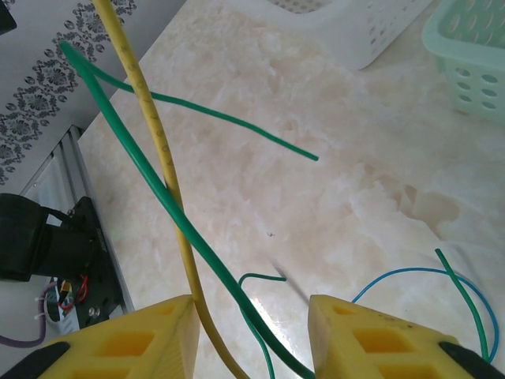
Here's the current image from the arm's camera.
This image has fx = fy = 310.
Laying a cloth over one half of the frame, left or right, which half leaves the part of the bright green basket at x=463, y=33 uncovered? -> Left.
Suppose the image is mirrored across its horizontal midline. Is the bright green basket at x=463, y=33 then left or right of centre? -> Right.
